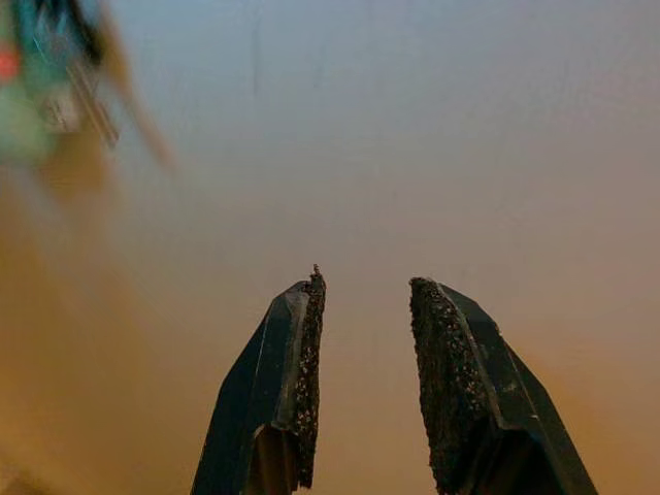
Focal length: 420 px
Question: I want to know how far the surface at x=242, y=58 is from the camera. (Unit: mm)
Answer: 189

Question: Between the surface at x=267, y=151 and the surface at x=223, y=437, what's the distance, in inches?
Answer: 6.6

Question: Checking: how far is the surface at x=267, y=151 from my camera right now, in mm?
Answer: 213

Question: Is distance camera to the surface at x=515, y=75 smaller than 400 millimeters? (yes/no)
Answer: Yes

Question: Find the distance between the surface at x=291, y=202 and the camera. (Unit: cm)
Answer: 22.6

